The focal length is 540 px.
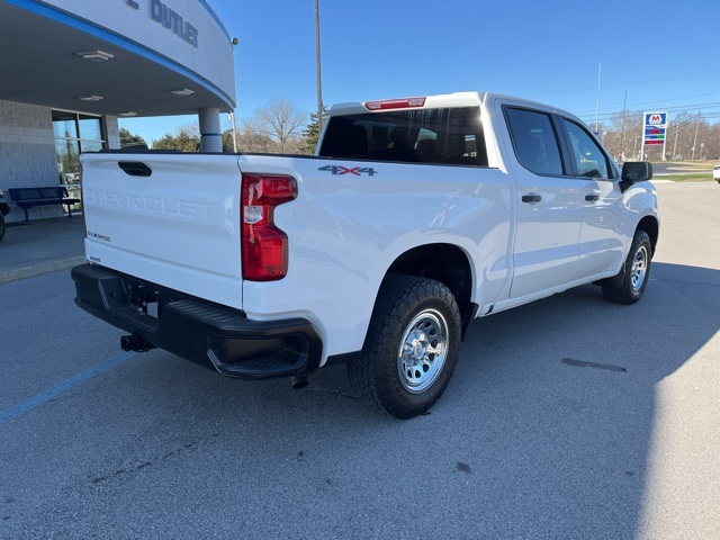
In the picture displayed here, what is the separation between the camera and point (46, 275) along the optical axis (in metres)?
8.09

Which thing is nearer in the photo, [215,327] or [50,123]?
[215,327]

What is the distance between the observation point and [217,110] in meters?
18.7

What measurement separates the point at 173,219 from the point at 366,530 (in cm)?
185

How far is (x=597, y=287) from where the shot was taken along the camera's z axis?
23.2 feet

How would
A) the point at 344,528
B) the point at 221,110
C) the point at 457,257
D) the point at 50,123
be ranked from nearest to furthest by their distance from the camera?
the point at 344,528
the point at 457,257
the point at 50,123
the point at 221,110

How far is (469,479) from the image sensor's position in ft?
9.08

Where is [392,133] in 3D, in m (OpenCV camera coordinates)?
(0.28, -1.20, 4.71)

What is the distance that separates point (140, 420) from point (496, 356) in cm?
280

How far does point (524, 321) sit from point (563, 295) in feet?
4.47

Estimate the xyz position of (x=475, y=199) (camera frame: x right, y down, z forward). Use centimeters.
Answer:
(76, -46, 354)

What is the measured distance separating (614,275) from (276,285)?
4.43 m

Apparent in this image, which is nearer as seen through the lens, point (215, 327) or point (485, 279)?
point (215, 327)

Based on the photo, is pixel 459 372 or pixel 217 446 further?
pixel 459 372

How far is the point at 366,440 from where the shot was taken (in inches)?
124

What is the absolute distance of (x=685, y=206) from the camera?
18891 mm

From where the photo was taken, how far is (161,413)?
3.48m

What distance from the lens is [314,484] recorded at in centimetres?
273

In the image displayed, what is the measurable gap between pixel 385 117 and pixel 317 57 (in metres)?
16.8

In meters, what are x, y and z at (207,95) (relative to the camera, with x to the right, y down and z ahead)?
(-4.21, -4.83, 14.81)

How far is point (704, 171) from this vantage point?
56.2m

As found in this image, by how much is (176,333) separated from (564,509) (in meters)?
2.11

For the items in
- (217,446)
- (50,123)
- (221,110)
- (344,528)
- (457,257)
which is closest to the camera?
(344,528)
